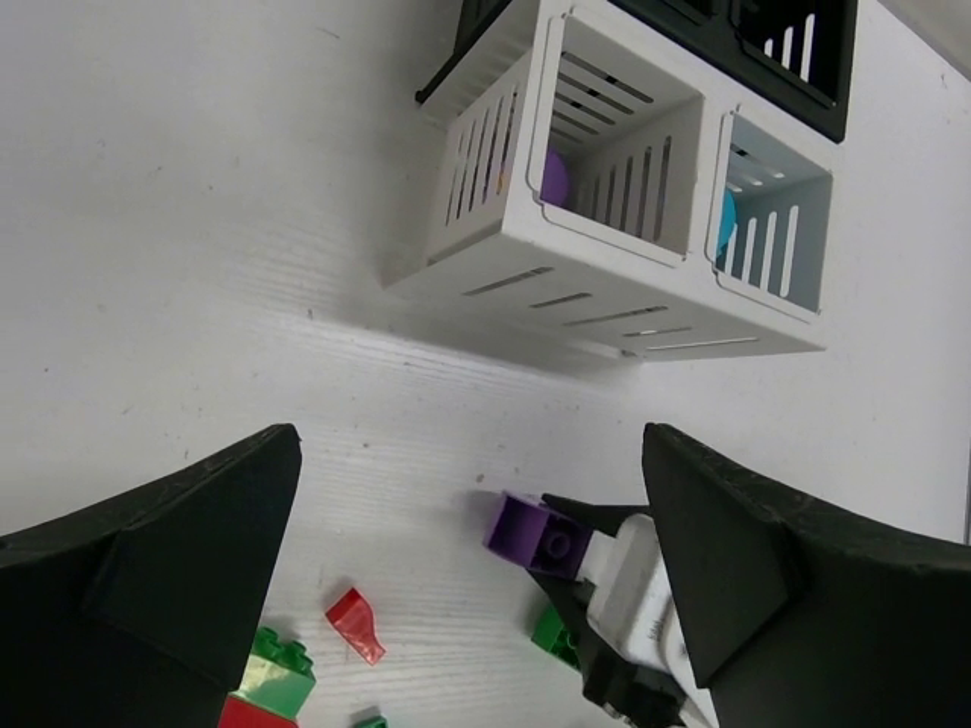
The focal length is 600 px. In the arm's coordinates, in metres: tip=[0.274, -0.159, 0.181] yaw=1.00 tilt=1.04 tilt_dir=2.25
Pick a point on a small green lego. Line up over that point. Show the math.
Small green lego: pixel (278, 683)
Going straight down, the gripper lands at: (317, 427)
Gap right in the picture ≈ -0.023 m
Gap up in the picture ≈ -0.111 m
Picture right, in the arm's axes = (cos(yaw), sin(yaw)) = (cos(1.00), sin(1.00)) = (0.540, 0.841)
Picture up, in the arm's axes = (-sin(yaw), cos(yaw)) = (-0.841, 0.540)
Move = gap right × picture right + gap up × picture up = -0.023 × (0.540, 0.841) + (-0.111) × (-0.841, 0.540) = (0.081, -0.079) m
New position = tip + move = (0.274, -0.159) + (0.081, -0.079) = (0.355, -0.238) m
Length of the move = √(0.081² + (-0.079)²) = 0.113 m
Lined up before the move (within 0.02 m)? 0.113 ≥ 0.02, so no
